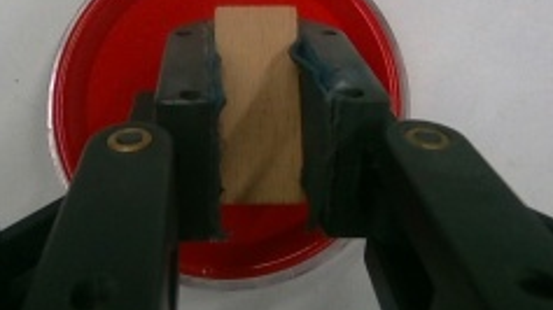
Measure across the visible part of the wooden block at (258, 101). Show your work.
Real size ≈ 3.8 cm
Edges: (255, 8), (263, 202)
Size in the image = √((263 - 255)² + (202 - 8)²) = 194 px
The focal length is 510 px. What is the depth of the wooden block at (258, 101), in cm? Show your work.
Distance from the camera = focal length × real size / size in the image = 510 × 3.8 / 194 = 10.0 cm
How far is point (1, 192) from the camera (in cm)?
12.4
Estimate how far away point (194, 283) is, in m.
0.12
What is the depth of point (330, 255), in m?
0.12
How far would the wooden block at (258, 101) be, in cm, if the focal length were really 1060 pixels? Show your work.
Distance from the camera = focal length × real size / size in the image = 1060 × 3.8 / 194 = 20.8 cm
